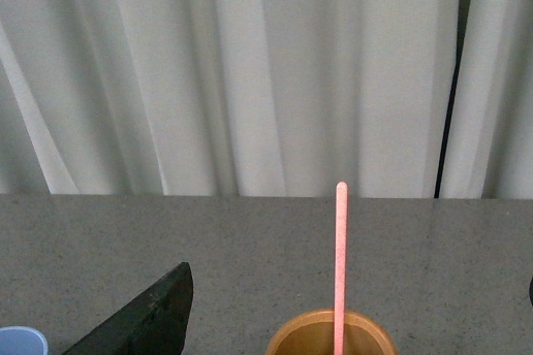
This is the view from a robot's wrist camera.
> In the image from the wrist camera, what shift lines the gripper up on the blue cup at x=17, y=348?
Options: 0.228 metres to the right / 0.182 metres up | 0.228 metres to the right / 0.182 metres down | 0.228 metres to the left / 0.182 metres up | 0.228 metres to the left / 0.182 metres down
0.228 metres to the left / 0.182 metres down
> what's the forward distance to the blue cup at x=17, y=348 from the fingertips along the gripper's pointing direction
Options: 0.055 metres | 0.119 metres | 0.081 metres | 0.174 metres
0.119 metres
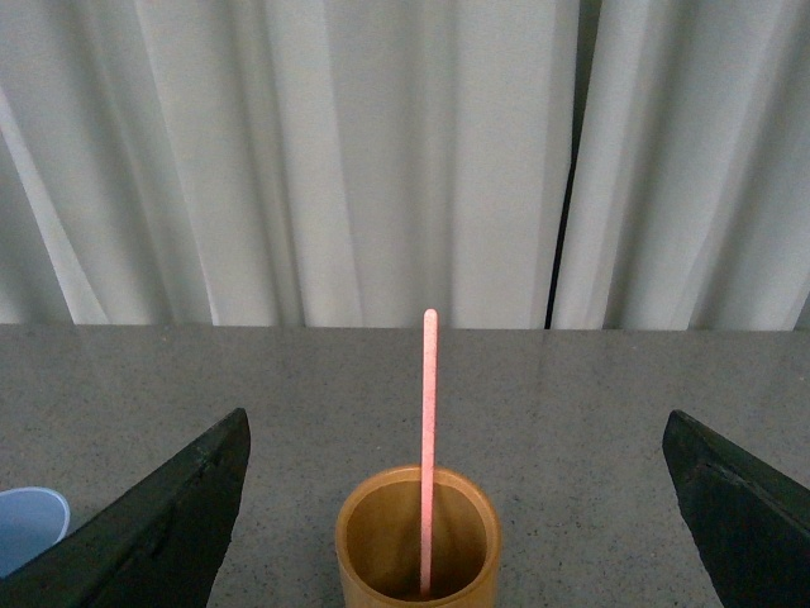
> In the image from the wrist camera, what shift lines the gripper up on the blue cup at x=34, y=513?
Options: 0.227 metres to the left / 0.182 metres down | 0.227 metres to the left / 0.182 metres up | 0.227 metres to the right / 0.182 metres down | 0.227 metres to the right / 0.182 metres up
0.227 metres to the left / 0.182 metres down
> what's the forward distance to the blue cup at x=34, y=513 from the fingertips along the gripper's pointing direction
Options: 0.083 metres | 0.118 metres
0.118 metres
